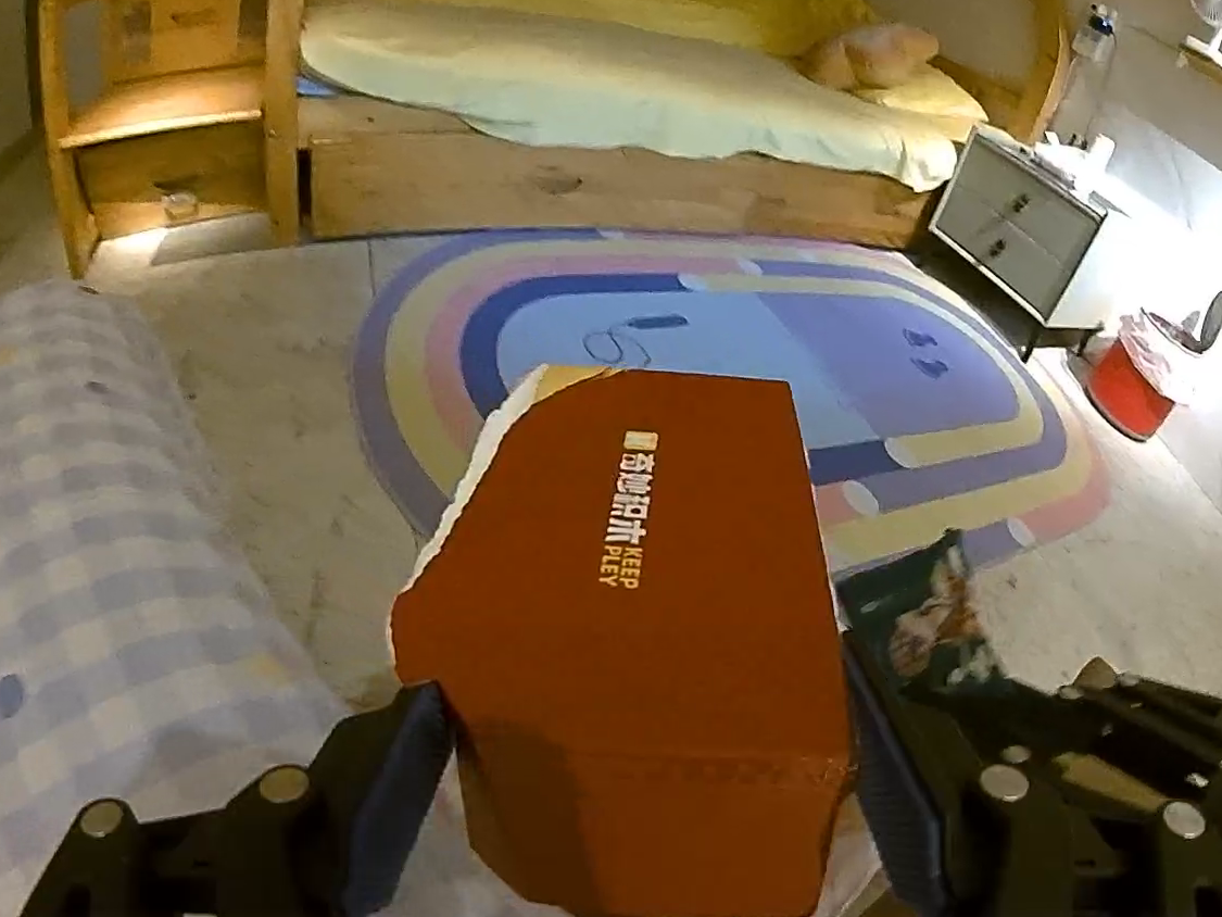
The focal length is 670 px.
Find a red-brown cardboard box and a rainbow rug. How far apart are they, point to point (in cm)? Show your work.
Red-brown cardboard box: pixel (622, 626), depth ~ 10.9 cm
Rainbow rug: pixel (930, 429), depth ~ 109.1 cm
Difference in the image plane ~ 52.3 cm
Depth difference = 109.1 - 10.9 = 98.2 cm
Distance = sqrt(difference in the image plane**2 + depth difference**2) = sqrt(52.3**2 + 98.2**2) = 111.3 cm
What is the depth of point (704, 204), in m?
1.33
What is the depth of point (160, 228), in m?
1.01
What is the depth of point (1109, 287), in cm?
132.9
